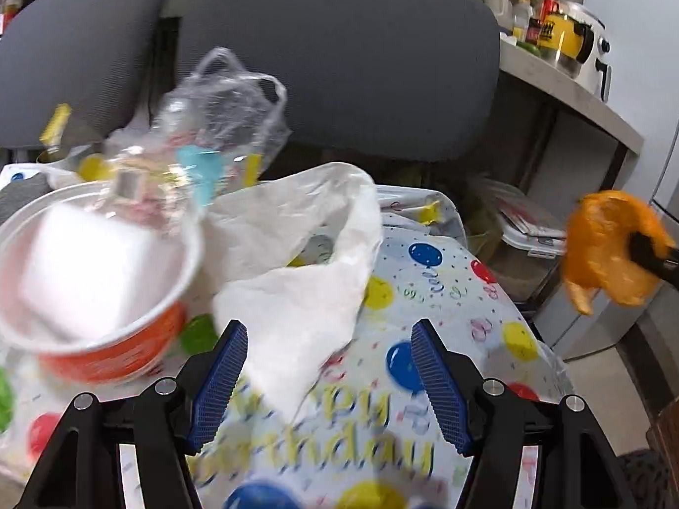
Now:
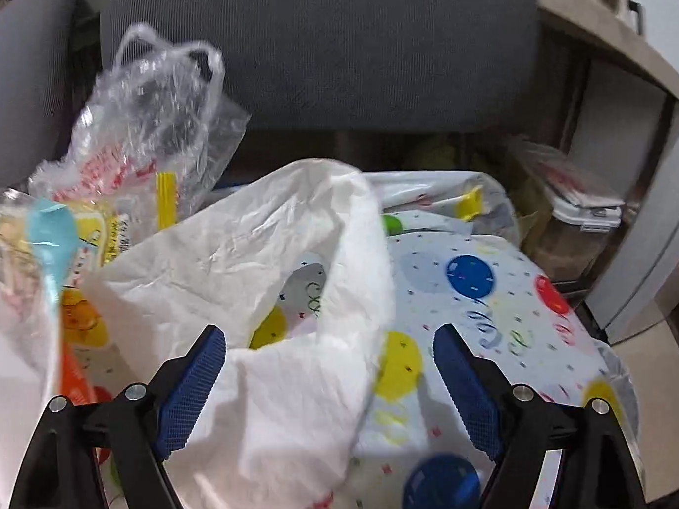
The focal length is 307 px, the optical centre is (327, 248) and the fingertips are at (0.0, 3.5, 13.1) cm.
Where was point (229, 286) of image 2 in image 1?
[285, 226]
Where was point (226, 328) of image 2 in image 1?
[277, 253]
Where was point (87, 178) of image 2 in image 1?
[171, 149]
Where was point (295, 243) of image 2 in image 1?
[326, 207]
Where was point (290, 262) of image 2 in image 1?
[322, 217]
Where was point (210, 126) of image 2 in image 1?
[268, 132]
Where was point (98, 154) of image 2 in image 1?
[184, 134]
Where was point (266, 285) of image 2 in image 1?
[307, 229]
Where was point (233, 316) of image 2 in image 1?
[282, 246]
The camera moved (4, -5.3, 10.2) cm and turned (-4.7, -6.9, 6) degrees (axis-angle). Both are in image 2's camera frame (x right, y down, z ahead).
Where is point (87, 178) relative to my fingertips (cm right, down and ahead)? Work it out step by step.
Match in image 1: (171, 149)
Lens distortion: too large to triangulate
Depth ~ 16.3 cm
Right of the camera ~ -17.0 cm
Down from the camera ~ -5.0 cm
Offset = (right, down, depth) - fingertips = (-17.0, -5.0, 16.3) - (0.0, 3.5, 13.1) = (-17.0, -8.5, 3.2) cm
Is that point where the fingertips would close? no
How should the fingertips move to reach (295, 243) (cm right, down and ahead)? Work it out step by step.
Match in image 1: (326, 207)
Lens distortion: small
With the camera's turn undone = (326, 207) rotated by (4.7, 6.9, -6) degrees = (358, 179)
Shift in y = 179 - 243 = -64 px
Pixels from centre = 179 - 248 = -69 px
Depth = (focal length * move down - pixels from centre * move ahead) / shift = (307 * (-5.3) - (-69) * 10.2) / (-64) = (-1627.1 - (-703.8)) / (-64) = -923.3 / (-64) = 14.4 cm
Right of the camera = (x - centre x) * depth / focal length = (295 - 327) * 14.4 / 307 = -1.5 cm
Down from the camera = (y - centre y) * depth / focal length = (243 - 248) * 14.4 / 307 = -0.2 cm
Offset = (right, down, depth) - fingertips = (-1.5, -0.2, 14.4) - (0.0, 3.5, 13.1) = (-1.5, -3.7, 1.3) cm
Is that point where the fingertips would close? no
